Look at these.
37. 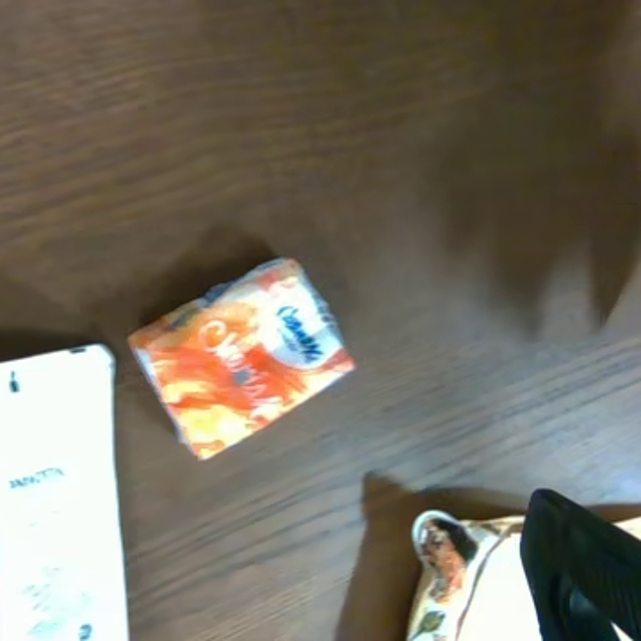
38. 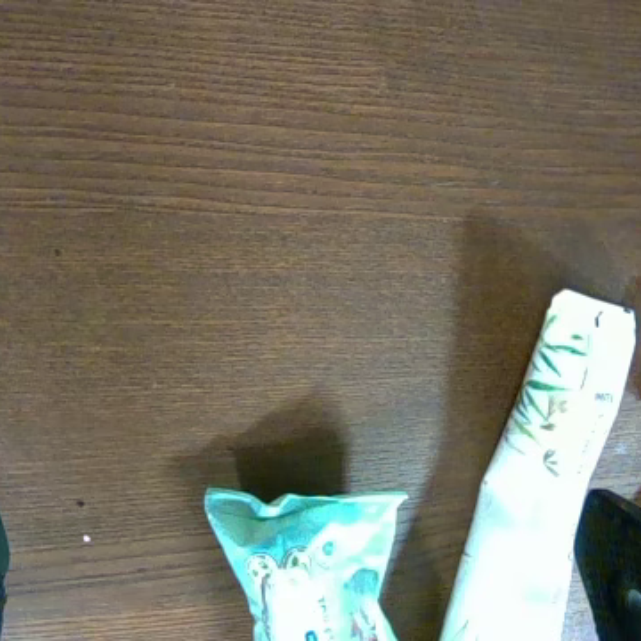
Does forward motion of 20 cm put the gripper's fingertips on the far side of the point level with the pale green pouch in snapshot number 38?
yes

